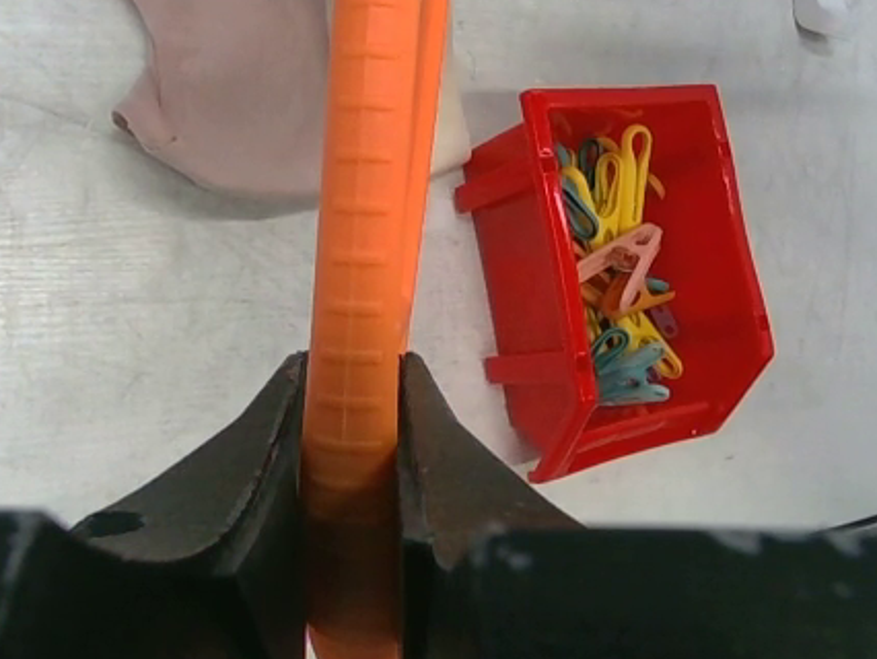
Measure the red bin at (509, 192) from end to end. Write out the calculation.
True size ≈ 18.7 cm
Endpoints: (570, 89), (649, 447)
Size in pixels = √((649 − 570)² + (447 − 89)²) = 367 px
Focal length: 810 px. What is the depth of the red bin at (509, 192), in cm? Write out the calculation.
Distance from the camera = focal length × true size / size in pixels = 810 × 18.7 / 367 = 41.3 cm
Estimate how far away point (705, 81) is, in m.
0.52
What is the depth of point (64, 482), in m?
0.33
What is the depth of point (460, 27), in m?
0.44
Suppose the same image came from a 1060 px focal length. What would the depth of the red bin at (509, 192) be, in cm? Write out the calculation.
Distance from the camera = focal length × true size / size in pixels = 1060 × 18.7 / 367 = 54.0 cm
